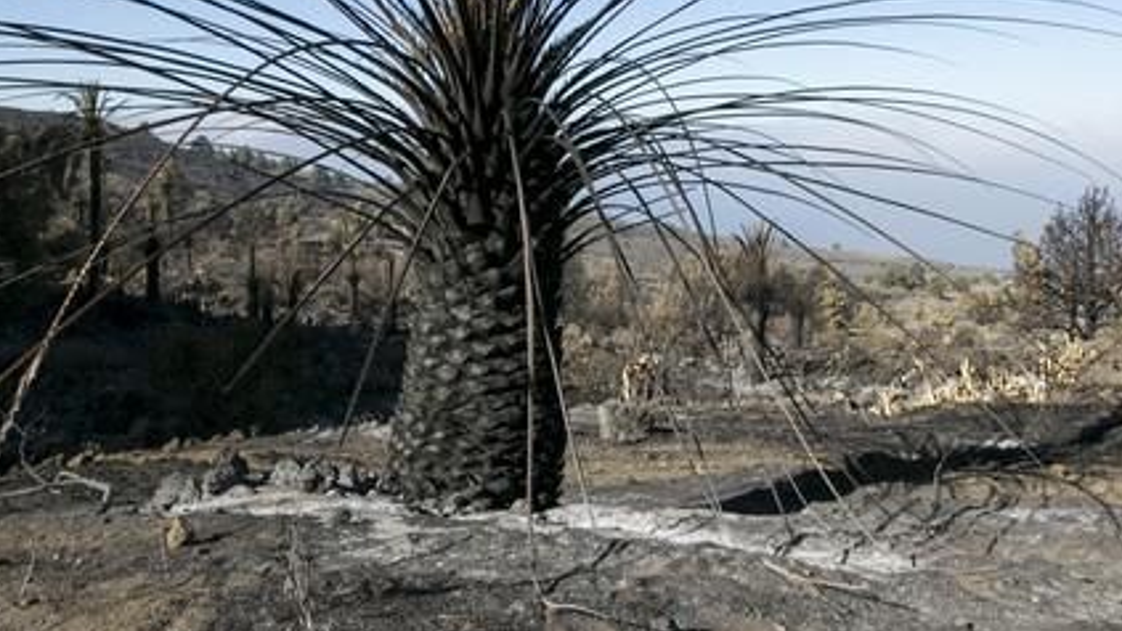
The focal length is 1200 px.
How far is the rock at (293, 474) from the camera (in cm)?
389.3
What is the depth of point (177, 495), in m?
3.824
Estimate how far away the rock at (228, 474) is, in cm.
393.9
